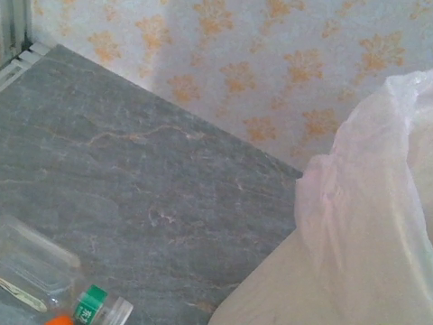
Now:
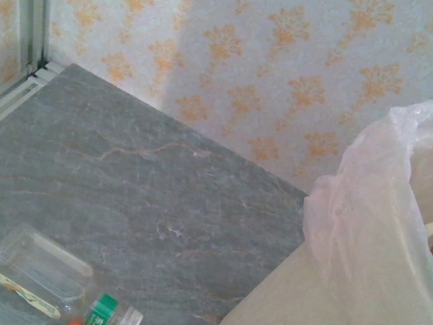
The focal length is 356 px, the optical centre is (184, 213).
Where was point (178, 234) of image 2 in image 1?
[170, 220]
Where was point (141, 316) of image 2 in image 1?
[131, 307]
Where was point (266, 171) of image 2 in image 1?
[263, 152]
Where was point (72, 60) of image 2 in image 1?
[57, 41]
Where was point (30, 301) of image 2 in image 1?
[15, 294]
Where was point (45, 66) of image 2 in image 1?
[29, 48]
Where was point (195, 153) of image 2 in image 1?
[188, 136]
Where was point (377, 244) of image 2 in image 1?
[371, 230]
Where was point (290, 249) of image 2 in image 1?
[288, 233]
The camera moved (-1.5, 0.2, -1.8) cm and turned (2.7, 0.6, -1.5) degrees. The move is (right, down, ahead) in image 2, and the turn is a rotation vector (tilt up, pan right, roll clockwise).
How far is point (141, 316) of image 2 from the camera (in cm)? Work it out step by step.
Same point in image 1: (131, 307)
Lens distortion: small
Corrected for the turn = (131, 307) rotated by (-2.7, -0.6, 1.5) degrees = (124, 324)
Shift in x = 124 - 141 = -17 px
Pixels from centre = 124 - 184 = -60 px
Depth = (focal length * move right - pixels from centre * move ahead) / shift = (356 * (-1.5) - (-60) * (-1.8)) / (-17) = (-534 - 108) / (-17) = -642 / (-17) = 37.8 cm
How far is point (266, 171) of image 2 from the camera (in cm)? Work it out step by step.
Same point in image 1: (263, 152)
Lens distortion: small
Corrected for the turn = (263, 152) rotated by (-2.7, -0.6, 1.5) degrees = (260, 171)
Shift in x = 260 - 266 = -6 px, too small to triangulate
Estimated depth: about 63.8 cm
